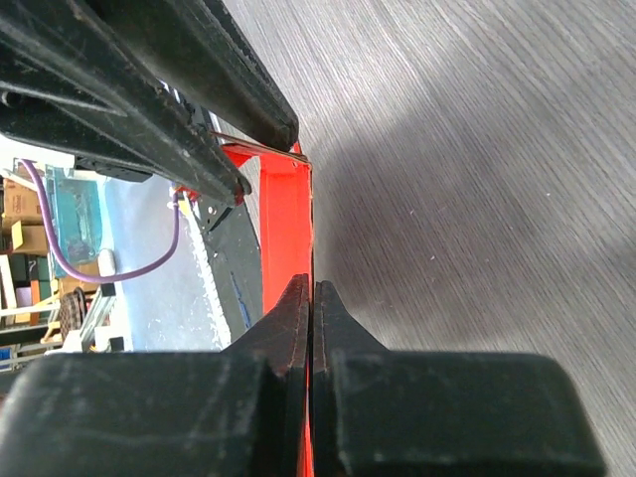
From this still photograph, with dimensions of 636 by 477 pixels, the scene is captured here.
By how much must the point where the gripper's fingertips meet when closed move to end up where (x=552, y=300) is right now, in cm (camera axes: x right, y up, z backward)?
(12.5, -1.5, -5.3)

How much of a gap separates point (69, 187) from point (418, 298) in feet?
2.68

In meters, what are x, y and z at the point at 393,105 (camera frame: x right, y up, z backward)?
(0.052, 0.094, -0.276)

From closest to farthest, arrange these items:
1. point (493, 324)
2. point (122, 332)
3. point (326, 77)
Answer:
point (493, 324) → point (326, 77) → point (122, 332)

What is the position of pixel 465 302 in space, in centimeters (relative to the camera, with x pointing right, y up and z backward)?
(9.0, -4.0, -23.8)

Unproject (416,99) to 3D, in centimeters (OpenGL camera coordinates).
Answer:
(6.6, 9.3, -26.1)

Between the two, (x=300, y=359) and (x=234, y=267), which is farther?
(x=234, y=267)

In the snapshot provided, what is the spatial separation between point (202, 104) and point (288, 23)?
0.29m

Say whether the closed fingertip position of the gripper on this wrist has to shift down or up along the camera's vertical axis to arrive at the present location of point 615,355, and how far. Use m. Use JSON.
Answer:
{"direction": "down", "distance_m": 0.038}

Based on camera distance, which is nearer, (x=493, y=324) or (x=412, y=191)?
(x=493, y=324)

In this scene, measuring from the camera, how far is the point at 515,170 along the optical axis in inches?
8.46

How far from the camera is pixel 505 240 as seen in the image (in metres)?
0.22

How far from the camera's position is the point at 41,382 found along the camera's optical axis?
0.108ft

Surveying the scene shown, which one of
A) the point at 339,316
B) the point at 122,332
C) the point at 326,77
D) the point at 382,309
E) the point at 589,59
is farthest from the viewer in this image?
the point at 122,332

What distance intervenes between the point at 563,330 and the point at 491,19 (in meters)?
0.18

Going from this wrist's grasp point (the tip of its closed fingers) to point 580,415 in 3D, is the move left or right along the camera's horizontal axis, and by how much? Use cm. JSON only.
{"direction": "right", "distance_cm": 2.5}

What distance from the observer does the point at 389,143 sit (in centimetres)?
27.9

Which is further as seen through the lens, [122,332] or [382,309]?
[122,332]

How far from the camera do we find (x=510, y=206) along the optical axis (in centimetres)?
21.7

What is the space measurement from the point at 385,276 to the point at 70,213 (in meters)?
0.78

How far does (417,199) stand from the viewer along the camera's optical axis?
262 mm

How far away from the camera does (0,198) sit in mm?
3476

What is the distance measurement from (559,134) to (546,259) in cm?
6.5

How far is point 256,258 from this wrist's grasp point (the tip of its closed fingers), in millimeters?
265

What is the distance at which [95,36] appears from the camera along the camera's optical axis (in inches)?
3.13

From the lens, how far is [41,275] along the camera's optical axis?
338.0 centimetres

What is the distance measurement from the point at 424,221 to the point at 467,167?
1.72 inches
